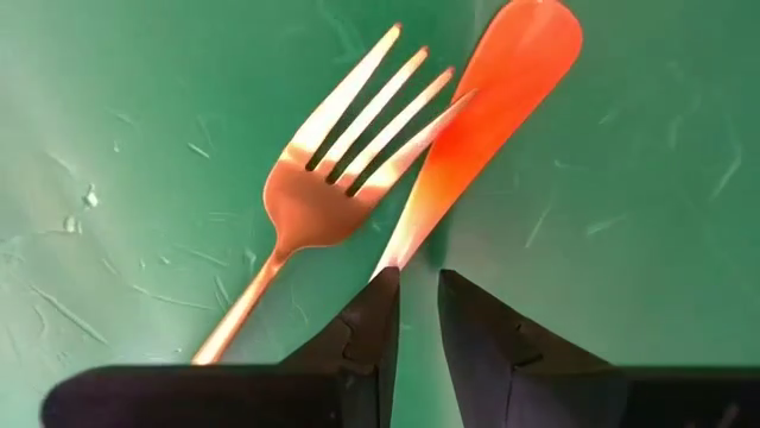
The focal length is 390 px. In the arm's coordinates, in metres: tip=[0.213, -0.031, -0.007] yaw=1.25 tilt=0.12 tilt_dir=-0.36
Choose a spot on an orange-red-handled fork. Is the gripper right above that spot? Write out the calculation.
Orange-red-handled fork: pixel (318, 205)
Spot straight below the gripper: (418, 276)
Gap right in the image ≈ -0.027 m
Gap up in the image ≈ 0.024 m
Image right, in the arm's axes = (cos(yaw), sin(yaw)) = (cos(1.25), sin(1.25)) = (0.315, 0.949)
Image up, in the arm's axes = (-sin(yaw), cos(yaw)) = (-0.949, 0.315)
Move = gap right * image right + gap up * image up = -0.027 * (0.315, 0.949) + 0.024 * (-0.949, 0.315) = (-0.031, -0.018) m
Target = tip + move = (0.213, -0.031) + (-0.031, -0.018) = (0.182, -0.049) m
Length of the move = sqrt((-0.031)^2 + (-0.018)^2) = 0.036 m
Lined up (within 0.02 m)? 0.036 >= 0.02, so no
